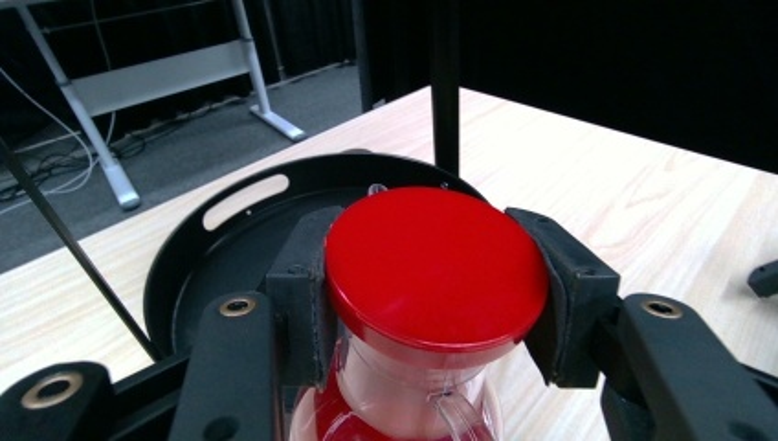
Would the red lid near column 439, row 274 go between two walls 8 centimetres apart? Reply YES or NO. YES
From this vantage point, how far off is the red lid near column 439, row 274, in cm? 7.9 centimetres
